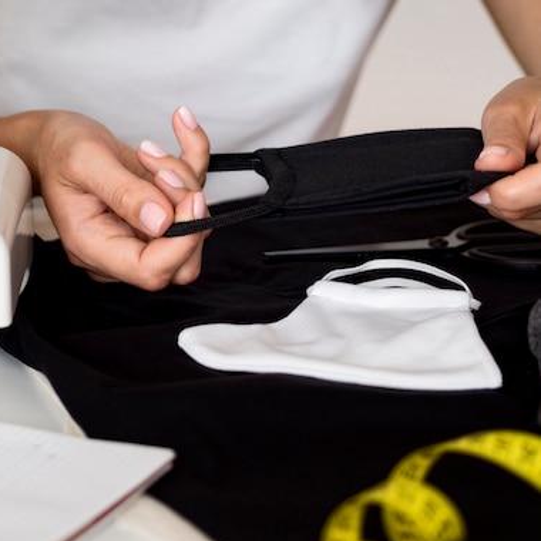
Under 200 centimeters from the camera, the white face mask at [363, 333]? -> Yep
What's the distance from my viewpoint to point [97, 474]? Measure in centimeters. -> 93.2
Tell me the distance between the camera and the black face mask at [356, 174]. Measure in centimeters. -> 105.9
Which object, point [125, 504] or point [533, 288], has more distance to the camera? -> point [533, 288]
Camera-to-point [140, 493] range? Measure in centimeters. -> 93.1
how far the black face mask at [356, 174] from the white face mask at [363, 333]
Measure in centimeters. -> 8.6
Between point [533, 288] and point [125, 504], what's the distance? Measure in centimeters. -> 33.1
